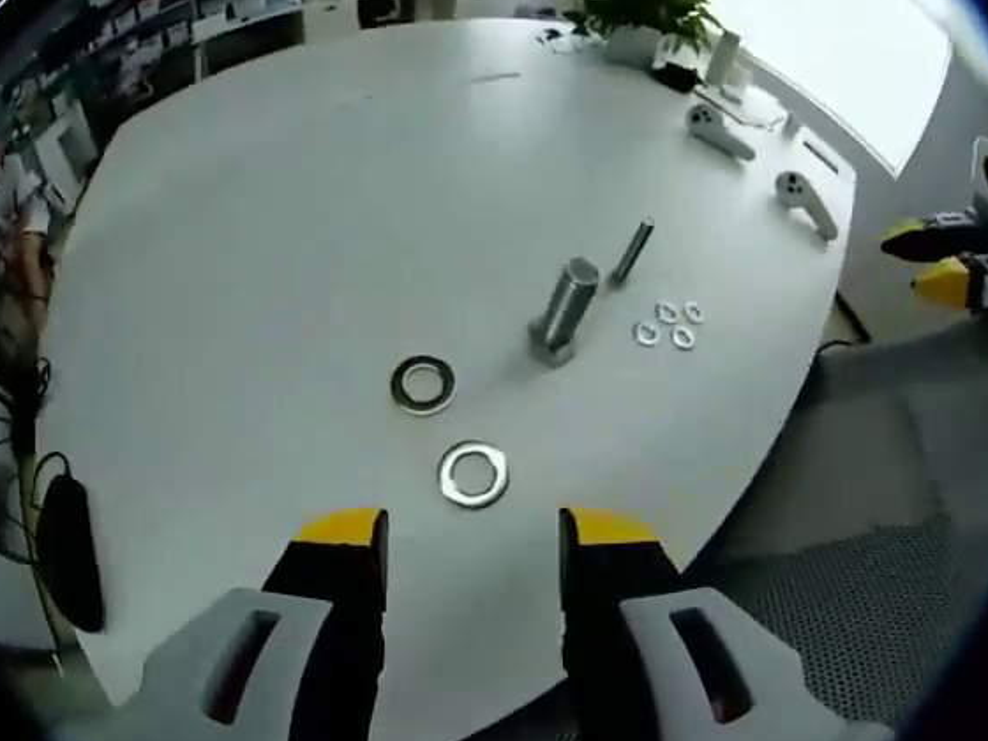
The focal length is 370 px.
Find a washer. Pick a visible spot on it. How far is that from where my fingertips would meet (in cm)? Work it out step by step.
Where the fingertips would meet: at (461, 489), depth ≈ 12.4 cm
Washer: at (468, 449), depth ≈ 19.1 cm
Ahead = object depth - fingertip depth = 19.1 - 12.4 = 6.7 cm
Right of the fingertips ≈ 0.2 cm
Down from the fingertips ≈ 0.4 cm
Total distance = sqrt(ahead^2 + right^2 + down^2) = sqrt(6.7^2 + 0.2^2 + 0.4^2) = 6.7 cm
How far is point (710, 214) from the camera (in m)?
0.33
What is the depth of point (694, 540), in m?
0.17
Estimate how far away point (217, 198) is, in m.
0.30
